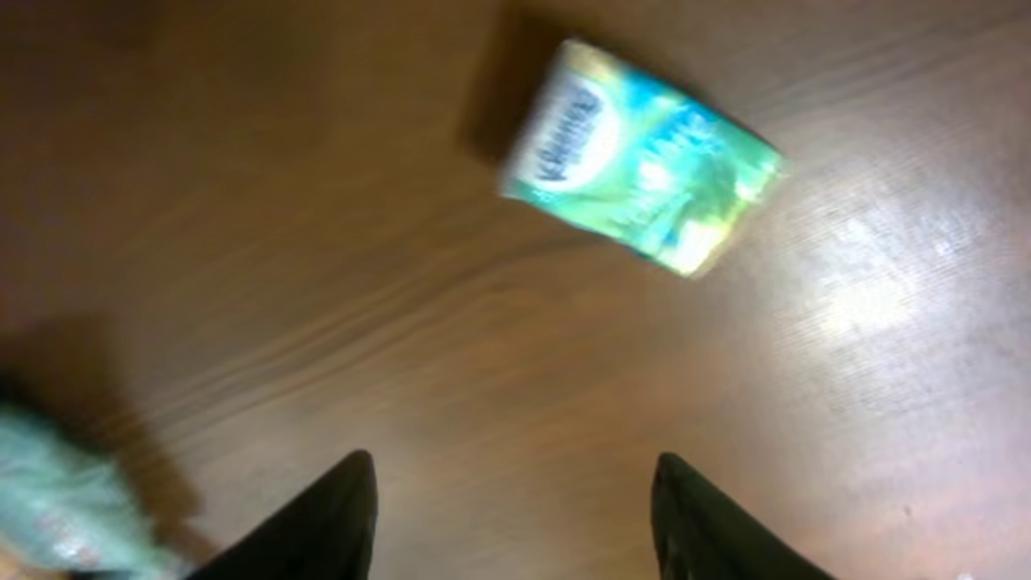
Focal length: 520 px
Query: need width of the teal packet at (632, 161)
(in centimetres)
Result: My estimate is 5.0 centimetres.
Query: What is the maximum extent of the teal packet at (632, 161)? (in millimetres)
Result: About 79 millimetres.
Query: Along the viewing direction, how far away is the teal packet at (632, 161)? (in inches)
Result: About 6.4 inches.
